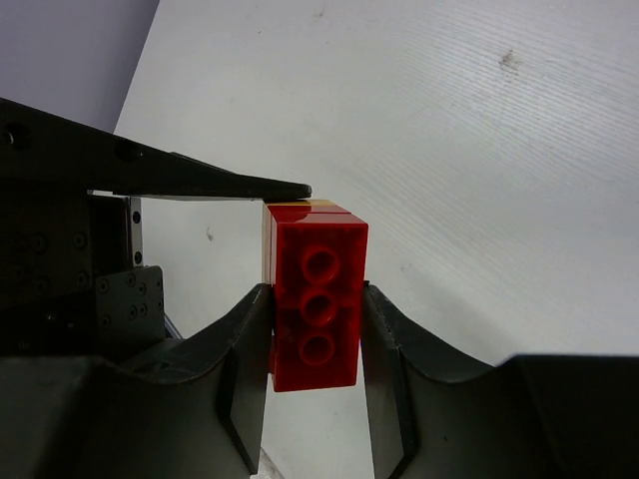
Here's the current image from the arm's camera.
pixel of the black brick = not in frame
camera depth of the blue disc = not found
red brick (x, y) = 318,298
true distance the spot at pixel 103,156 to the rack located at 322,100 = no rack visible
